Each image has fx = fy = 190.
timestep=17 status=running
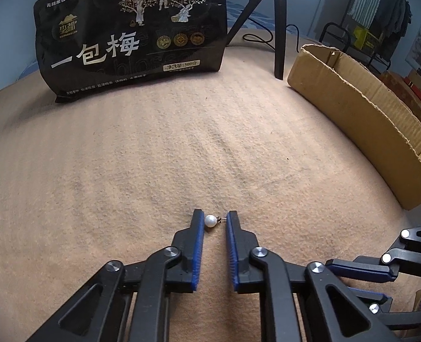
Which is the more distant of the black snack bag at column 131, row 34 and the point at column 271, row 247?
black snack bag at column 131, row 34

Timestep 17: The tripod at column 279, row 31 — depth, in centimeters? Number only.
21.0

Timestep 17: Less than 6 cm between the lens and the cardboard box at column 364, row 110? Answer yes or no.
no

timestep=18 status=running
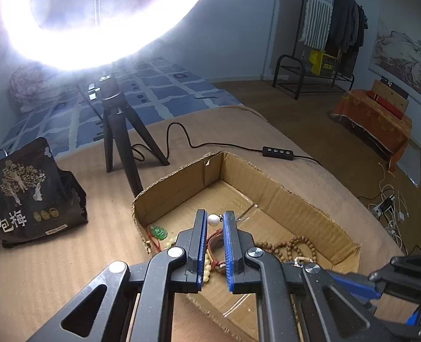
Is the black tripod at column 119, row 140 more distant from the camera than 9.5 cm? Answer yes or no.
yes

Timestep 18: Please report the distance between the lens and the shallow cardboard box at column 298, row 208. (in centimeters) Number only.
23.5

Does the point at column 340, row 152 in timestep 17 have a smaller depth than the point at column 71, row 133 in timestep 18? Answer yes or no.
yes

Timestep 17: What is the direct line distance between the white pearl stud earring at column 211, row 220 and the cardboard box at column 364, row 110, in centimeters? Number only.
19.6

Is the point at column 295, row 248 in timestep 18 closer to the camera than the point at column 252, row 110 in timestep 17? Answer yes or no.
no

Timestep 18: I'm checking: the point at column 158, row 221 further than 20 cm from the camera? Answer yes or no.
yes

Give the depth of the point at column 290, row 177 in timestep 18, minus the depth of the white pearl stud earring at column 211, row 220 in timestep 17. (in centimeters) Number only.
22.1

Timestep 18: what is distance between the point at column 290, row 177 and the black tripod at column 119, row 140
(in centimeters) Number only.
30.5

